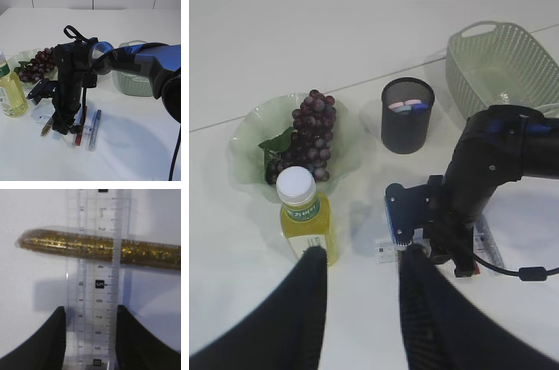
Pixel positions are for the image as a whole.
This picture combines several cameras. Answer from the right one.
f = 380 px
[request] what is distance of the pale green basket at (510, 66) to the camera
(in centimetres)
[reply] That's 73.6 centimetres.
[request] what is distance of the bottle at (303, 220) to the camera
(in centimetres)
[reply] That's 43.3 centimetres.
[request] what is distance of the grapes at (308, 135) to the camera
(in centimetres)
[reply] That's 59.6 centimetres.
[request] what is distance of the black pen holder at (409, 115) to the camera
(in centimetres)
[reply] That's 56.9 centimetres.
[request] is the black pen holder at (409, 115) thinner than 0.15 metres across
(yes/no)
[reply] Yes.
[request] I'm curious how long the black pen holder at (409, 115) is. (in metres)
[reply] Roughly 0.128 metres at its longest.
